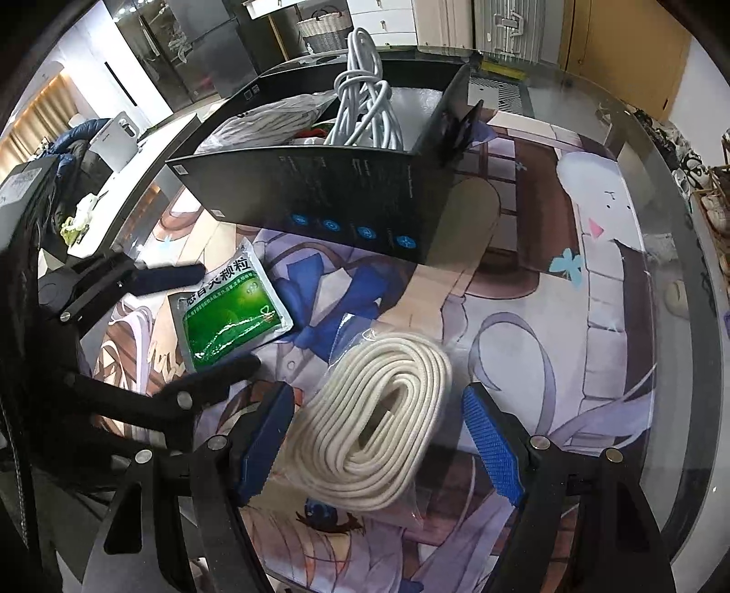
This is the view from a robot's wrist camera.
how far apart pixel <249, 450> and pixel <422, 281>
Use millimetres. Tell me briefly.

The estimated distance from pixel <422, 281> to pixel <249, 450> is 114 mm.

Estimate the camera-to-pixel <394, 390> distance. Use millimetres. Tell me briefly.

Along the camera's viewing axis, pixel <394, 390> is 118 mm out.

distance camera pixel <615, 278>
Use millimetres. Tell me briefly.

Pixel <615, 278> has a depth from the camera of 127 mm.

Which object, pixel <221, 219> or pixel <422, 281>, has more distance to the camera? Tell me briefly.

Of the pair pixel <221, 219> and pixel <422, 281>, the one farther out is pixel <221, 219>.

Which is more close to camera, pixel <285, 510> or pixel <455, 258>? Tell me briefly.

Of pixel <285, 510> and pixel <455, 258>, the camera is closer to pixel <285, 510>.

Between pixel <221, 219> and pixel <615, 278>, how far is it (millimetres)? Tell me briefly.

The distance separating pixel <615, 278> and pixel <221, 219> is roughly 283 mm.

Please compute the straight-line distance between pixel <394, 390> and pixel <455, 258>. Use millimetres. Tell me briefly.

A string stretched from pixel <394, 390> to pixel <455, 258> would measure 79 mm.

